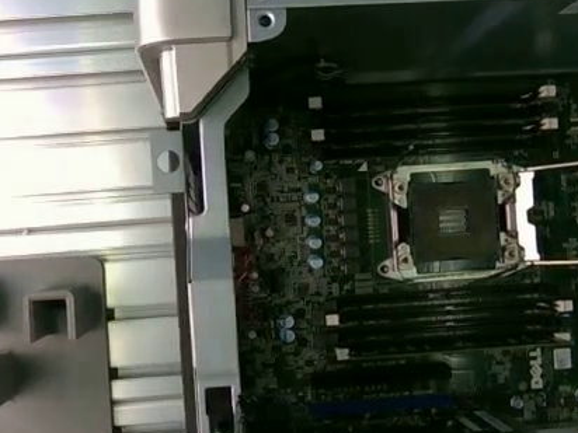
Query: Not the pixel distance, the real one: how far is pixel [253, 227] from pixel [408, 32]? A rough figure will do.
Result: 6 inches
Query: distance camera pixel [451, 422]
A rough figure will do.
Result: 13 inches
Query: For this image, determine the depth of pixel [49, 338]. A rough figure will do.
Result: 14 inches
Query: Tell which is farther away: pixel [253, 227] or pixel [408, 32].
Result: pixel [253, 227]
